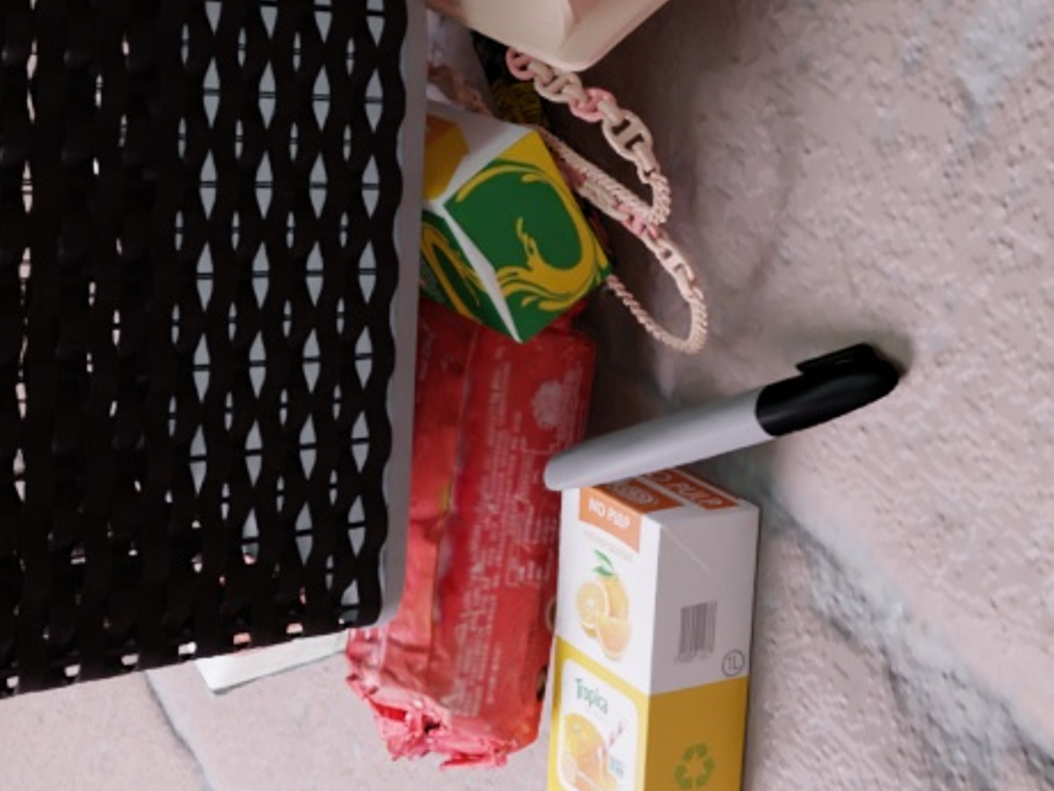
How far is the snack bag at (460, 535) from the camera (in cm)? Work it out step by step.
Edge pixels: (496, 331), (427, 757)
Real span ≈ 15.4 cm
Apparent span = √((496 − 427)² + (757 − 331)²) = 432 px
Focal length ≈ 2100 px
Distance from the camera = focal length × real span ÷ apparent span = 2100 × 15.4 ÷ 432 = 74.9 cm
